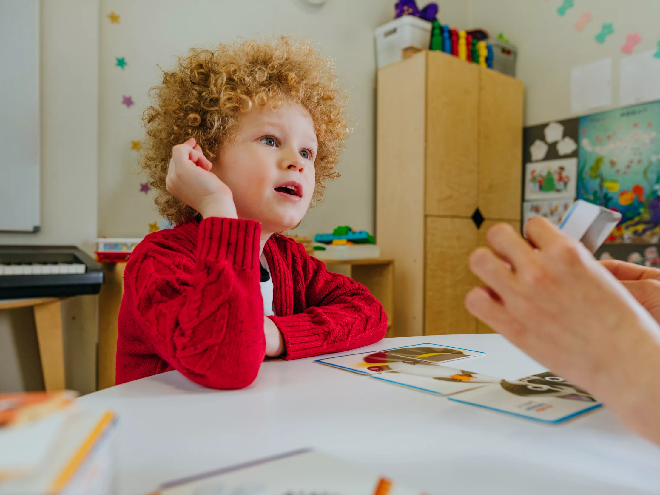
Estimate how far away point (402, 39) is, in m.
2.729
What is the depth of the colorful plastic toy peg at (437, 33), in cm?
273.6
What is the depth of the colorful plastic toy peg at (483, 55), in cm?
287.9
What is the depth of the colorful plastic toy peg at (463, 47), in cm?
280.9
